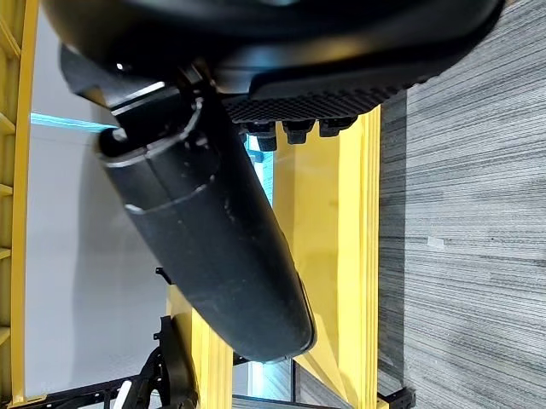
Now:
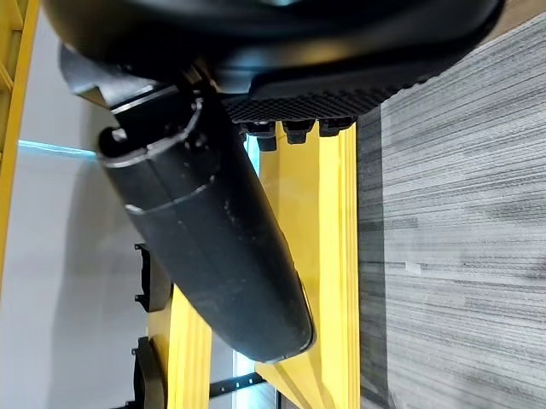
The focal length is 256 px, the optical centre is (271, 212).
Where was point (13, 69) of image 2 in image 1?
[19, 35]
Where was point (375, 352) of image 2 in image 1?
[392, 326]
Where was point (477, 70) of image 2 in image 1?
[518, 26]
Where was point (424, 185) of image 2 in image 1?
[452, 155]
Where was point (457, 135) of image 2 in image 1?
[492, 99]
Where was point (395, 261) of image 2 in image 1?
[416, 235]
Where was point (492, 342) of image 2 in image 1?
[518, 318]
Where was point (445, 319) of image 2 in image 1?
[468, 295]
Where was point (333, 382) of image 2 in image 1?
[351, 354]
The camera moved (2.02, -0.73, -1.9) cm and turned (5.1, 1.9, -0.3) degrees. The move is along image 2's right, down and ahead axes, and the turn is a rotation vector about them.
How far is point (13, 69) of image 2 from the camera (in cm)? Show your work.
In image 1: (19, 35)
Lens distortion: too large to triangulate
Estimated depth ≈ 54.4 cm
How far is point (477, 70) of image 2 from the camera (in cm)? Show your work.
In image 1: (518, 26)
Lens distortion: too large to triangulate
Estimated depth ≈ 54.1 cm
